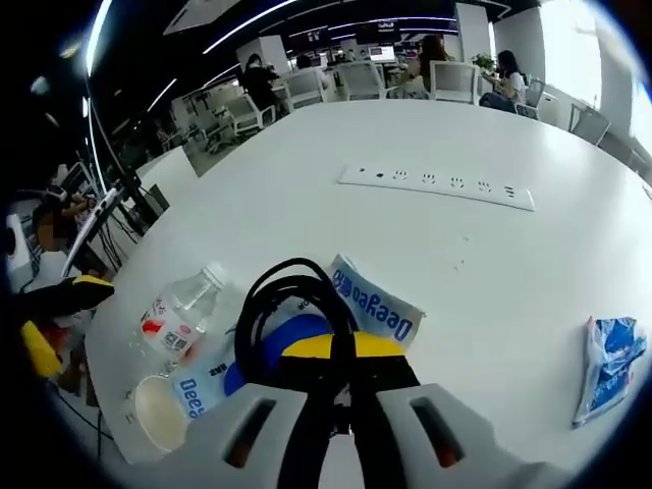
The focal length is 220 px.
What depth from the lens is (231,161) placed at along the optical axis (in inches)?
21.93

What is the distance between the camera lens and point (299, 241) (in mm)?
264

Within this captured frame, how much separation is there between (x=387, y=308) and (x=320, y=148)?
405 millimetres

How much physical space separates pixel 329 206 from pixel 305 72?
2.676 m

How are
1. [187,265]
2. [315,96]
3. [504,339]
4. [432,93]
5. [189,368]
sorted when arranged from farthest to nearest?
[315,96] > [432,93] > [187,265] > [189,368] > [504,339]

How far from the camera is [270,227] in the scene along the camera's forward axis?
0.296 metres

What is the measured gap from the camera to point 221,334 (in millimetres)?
181

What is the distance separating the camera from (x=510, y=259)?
0.179 metres

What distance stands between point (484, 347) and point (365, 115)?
658 millimetres

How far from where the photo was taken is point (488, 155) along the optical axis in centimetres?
32.5

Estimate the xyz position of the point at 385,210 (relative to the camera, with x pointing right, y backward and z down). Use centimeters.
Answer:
(6.2, -27.1, -3.6)

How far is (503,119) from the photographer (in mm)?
468

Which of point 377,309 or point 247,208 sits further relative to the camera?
point 247,208

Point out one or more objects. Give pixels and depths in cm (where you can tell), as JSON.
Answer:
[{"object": "long white power strip", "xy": [438, 185], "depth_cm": 28.4}, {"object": "clear plastic bottle", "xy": [181, 311]}, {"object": "white paper cup", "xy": [161, 413]}, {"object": "crumpled blue-and-white wrapper", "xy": [609, 362]}]

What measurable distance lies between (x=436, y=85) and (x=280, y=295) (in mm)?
2129

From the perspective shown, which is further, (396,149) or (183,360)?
(396,149)

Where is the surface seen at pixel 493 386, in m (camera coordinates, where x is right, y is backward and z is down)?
(0.126, -0.106, 0.120)

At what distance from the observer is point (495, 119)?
0.468 metres
